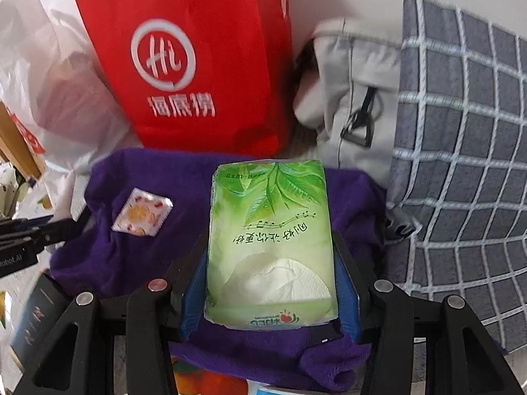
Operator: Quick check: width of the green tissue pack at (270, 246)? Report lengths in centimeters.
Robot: roughly 5.0 cm
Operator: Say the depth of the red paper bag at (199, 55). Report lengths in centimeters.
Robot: roughly 22.8 cm
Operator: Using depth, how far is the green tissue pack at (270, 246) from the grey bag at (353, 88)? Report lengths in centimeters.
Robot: roughly 19.6 cm
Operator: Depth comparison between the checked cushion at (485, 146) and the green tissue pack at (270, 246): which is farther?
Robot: the checked cushion
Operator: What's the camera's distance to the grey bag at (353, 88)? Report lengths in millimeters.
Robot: roughly 235 mm
